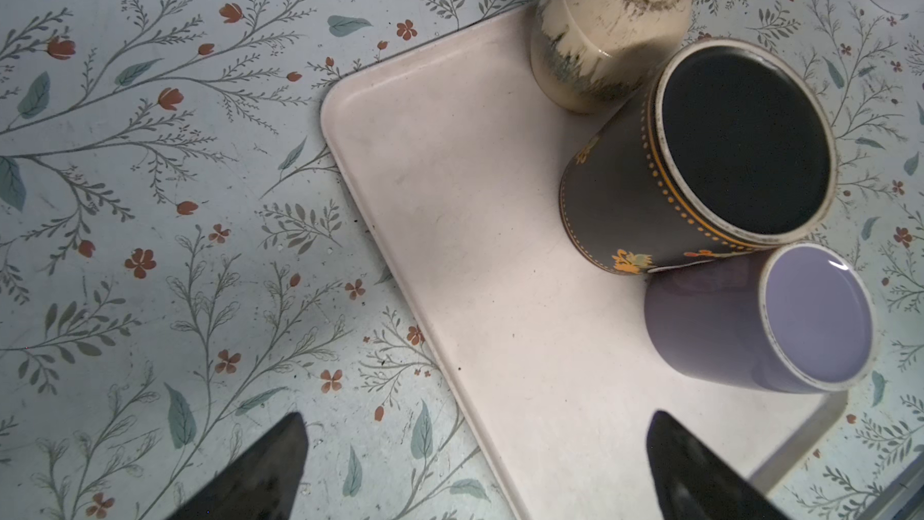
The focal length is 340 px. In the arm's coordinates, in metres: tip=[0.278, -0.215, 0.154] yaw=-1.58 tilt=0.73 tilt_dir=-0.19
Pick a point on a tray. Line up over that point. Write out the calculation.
Tray: at (463, 167)
Where the gripper would land: (443, 373)
Offset right in the image: about 0.014 m
Offset up in the image: about 0.135 m
Image right, in the arm's axes = (cos(yaw), sin(yaw)) = (cos(-1.58), sin(-1.58)) = (-0.009, -1.000)
Image up, in the arm's axes = (-sin(yaw), cos(yaw)) = (1.000, -0.009)
Move = offset right * image right + offset up * image up = 0.014 * (-0.009, -1.000) + 0.135 * (1.000, -0.009) = (0.135, -0.015) m
Goal = tip + move = (0.278, -0.215) + (0.135, -0.015) = (0.413, -0.230) m
Distance to move = sqrt(0.135^2 + (-0.015)^2) = 0.136 m
Lined up to begin with (within 0.02 m)? 0.136 >= 0.02, so no
